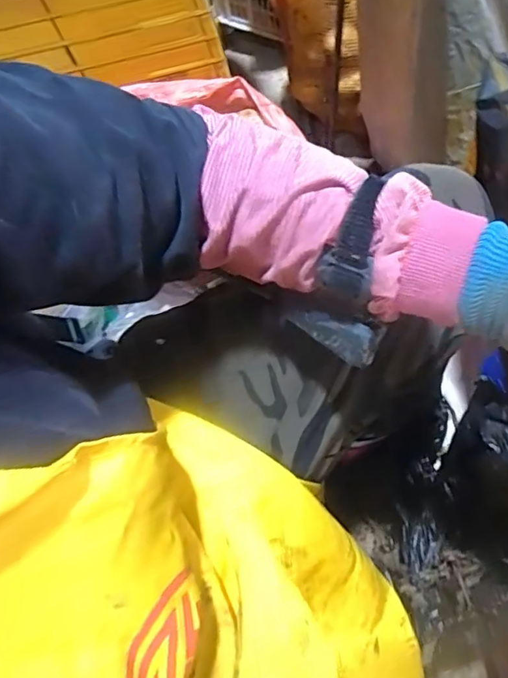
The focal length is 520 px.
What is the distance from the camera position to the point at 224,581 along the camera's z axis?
1.224 ft

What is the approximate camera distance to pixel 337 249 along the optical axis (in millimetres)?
295

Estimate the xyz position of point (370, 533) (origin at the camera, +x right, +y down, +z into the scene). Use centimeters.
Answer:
(17.8, 25.5, 77.9)

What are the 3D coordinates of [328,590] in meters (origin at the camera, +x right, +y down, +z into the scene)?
(0.078, 0.212, 0.517)

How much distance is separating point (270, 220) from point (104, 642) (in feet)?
0.664

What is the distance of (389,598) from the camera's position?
57.2 centimetres

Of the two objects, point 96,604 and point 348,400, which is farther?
point 348,400

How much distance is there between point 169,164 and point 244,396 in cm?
21.0

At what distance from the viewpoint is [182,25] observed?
2.315 feet

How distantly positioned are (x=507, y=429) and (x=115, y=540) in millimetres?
401

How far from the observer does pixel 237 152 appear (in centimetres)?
30.3

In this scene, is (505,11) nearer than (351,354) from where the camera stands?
No

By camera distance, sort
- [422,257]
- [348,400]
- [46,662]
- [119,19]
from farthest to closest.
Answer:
[119,19] > [348,400] > [422,257] > [46,662]

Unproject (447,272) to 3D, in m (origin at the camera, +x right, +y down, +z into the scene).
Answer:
(0.110, -0.039, 0.271)

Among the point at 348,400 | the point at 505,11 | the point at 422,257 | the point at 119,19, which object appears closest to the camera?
the point at 422,257

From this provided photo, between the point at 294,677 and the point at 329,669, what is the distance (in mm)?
36

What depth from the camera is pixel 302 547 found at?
0.470 m

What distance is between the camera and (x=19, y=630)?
231mm

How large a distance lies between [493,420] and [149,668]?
0.395 meters

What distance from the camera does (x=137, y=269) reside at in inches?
11.61

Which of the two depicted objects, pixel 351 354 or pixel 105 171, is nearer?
pixel 105 171

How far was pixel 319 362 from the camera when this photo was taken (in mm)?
404

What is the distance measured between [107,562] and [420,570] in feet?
1.497
